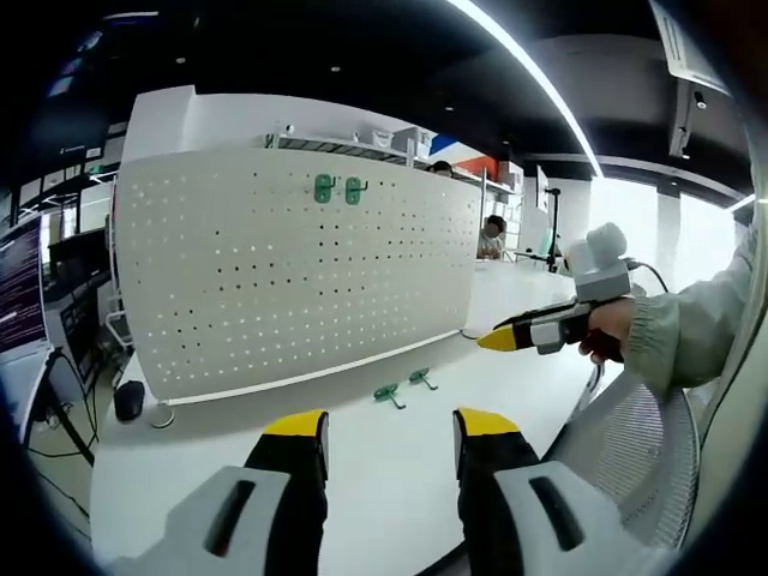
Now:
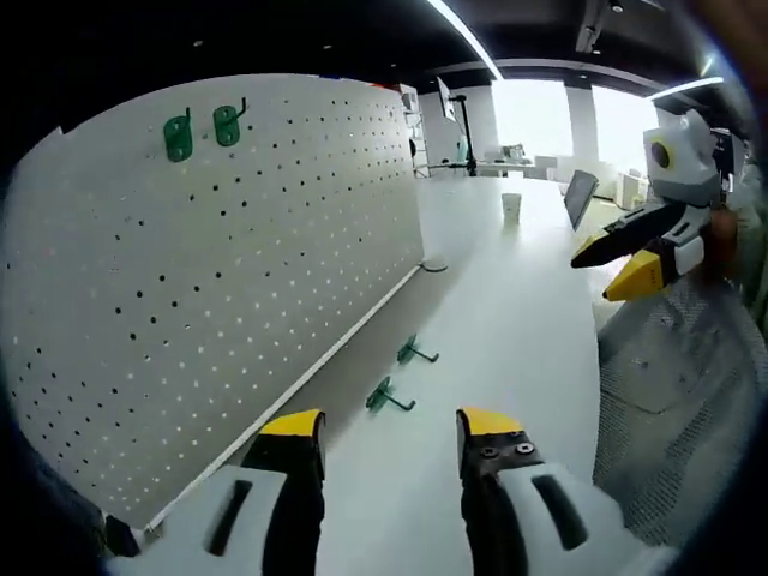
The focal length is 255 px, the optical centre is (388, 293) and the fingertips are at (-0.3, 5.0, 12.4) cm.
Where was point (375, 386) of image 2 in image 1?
[384, 385]
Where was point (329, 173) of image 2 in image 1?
[410, 241]
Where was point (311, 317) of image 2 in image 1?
[353, 332]
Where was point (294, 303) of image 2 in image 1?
[345, 317]
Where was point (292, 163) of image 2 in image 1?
[387, 227]
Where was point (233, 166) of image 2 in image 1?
[350, 217]
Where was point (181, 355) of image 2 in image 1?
[261, 313]
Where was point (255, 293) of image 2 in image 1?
[323, 300]
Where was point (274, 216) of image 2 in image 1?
[361, 257]
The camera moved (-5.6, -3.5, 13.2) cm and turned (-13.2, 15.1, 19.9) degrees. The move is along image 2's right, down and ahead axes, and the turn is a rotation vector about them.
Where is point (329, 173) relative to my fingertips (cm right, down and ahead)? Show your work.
In image 1: (410, 241)
Lens distortion: too large to triangulate
Depth ~ 28.6 cm
Right of the camera ~ -7.4 cm
Down from the camera ~ -14.9 cm
Offset = (right, down, depth) - fingertips = (-7.4, -14.9, 28.6) - (-0.3, 5.0, 12.4) = (-7.1, -19.9, 16.2) cm
If I closed now, would that point be between the fingertips? no
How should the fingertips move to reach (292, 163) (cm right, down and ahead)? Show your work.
In image 1: (387, 227)
Lens distortion: too large to triangulate
Depth ~ 23.9 cm
Right of the camera ~ -10.6 cm
Down from the camera ~ -14.2 cm
Offset = (right, down, depth) - fingertips = (-10.6, -14.2, 23.9) - (-0.3, 5.0, 12.4) = (-10.3, -19.2, 11.5) cm
If I closed now, would that point be between the fingertips? no
